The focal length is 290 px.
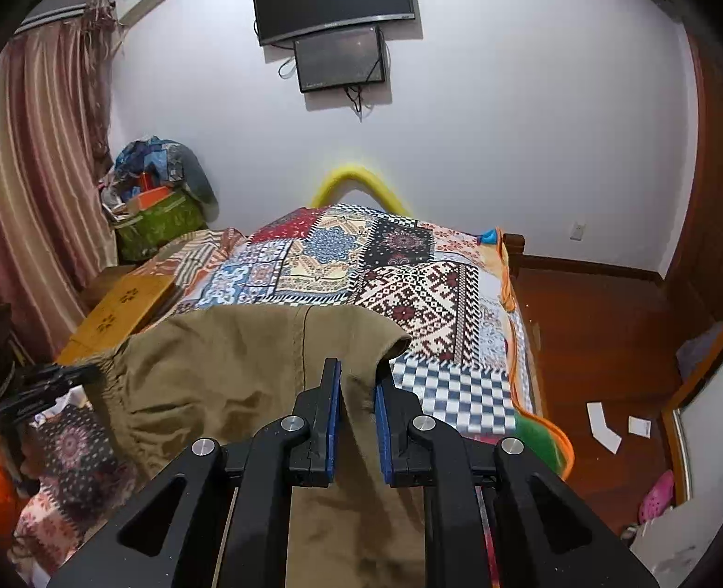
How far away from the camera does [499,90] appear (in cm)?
96.3

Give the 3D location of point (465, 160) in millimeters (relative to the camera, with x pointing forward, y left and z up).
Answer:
(1231, -507, 648)

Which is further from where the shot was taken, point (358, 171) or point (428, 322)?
point (358, 171)

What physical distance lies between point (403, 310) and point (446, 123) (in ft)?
3.633

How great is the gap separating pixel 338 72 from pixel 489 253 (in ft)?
3.413

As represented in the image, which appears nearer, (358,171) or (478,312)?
(478,312)

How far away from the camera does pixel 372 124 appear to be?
120.8 centimetres

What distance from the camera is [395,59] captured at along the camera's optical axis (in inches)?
38.42

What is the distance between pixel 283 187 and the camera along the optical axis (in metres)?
1.494

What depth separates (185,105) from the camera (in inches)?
47.30

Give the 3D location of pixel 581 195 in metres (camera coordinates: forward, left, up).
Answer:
(1.158, -1.195, 0.535)

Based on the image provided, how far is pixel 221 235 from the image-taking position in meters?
1.029

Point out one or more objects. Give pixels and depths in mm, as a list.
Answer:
- bed cover (407, 287): 504 mm
- khaki pants (232, 380): 165 mm
- green bag (157, 222): 1281 mm

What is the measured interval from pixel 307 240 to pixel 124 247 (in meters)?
1.541

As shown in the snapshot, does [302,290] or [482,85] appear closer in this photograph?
[302,290]

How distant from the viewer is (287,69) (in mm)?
1066

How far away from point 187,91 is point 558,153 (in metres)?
2.056

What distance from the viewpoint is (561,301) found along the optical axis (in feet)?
3.992
